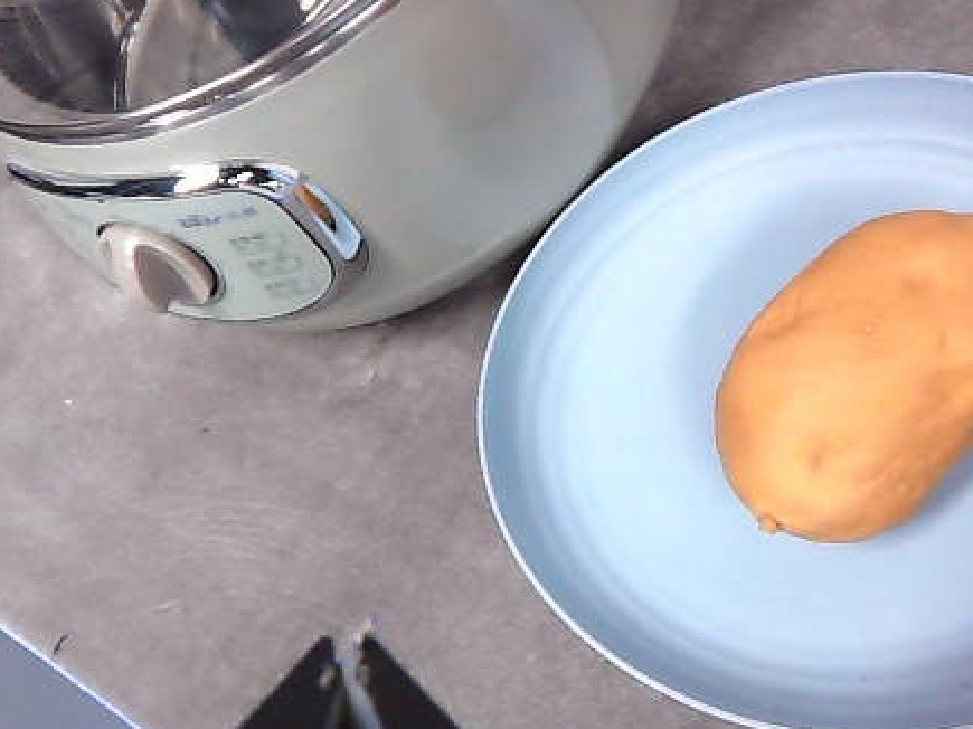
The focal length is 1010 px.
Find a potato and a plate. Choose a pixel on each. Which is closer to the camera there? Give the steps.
Potato: at (877, 372), depth ≈ 24.4 cm
Plate: at (620, 517), depth ≈ 31.4 cm
Comparison: 24.4 < 31.4
Closer to the camera: potato
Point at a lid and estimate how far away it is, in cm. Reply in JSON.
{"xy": [153, 27], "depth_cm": 41.3}
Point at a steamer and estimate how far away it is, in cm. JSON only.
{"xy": [352, 137], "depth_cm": 27.9}
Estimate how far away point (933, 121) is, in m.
0.304
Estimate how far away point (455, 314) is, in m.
0.370
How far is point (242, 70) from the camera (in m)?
0.262
